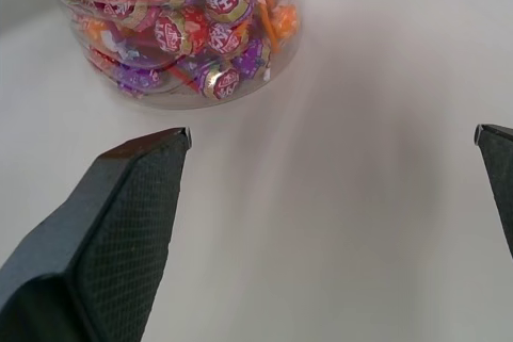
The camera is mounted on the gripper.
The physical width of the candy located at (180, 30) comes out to 24 mm.
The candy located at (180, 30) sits 200 mm from the camera.
